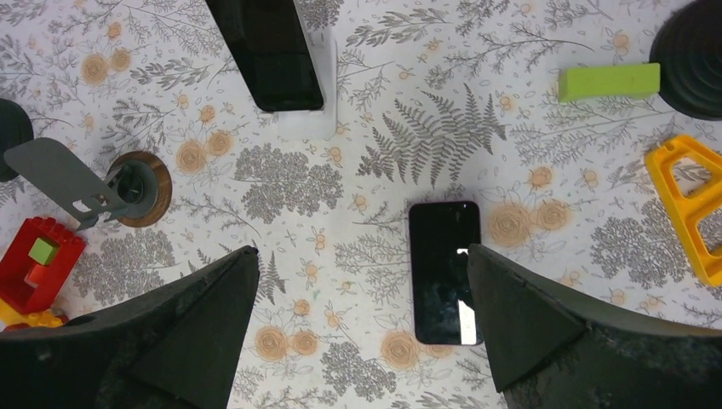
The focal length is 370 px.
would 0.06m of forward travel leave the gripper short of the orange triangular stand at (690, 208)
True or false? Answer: true
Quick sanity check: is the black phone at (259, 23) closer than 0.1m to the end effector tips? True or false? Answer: false
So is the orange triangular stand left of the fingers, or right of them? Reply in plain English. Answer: I'd say right.
